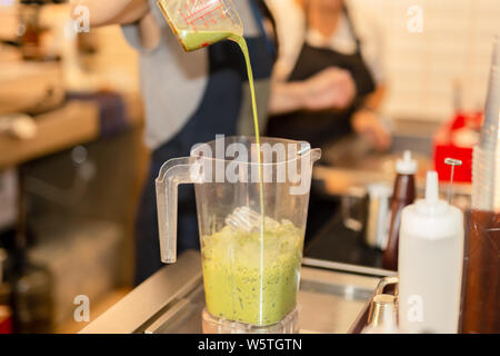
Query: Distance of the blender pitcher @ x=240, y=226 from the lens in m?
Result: Approximately 1.164 metres
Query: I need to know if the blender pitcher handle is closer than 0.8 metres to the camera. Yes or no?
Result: No
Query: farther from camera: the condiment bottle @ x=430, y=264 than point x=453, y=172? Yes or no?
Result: No
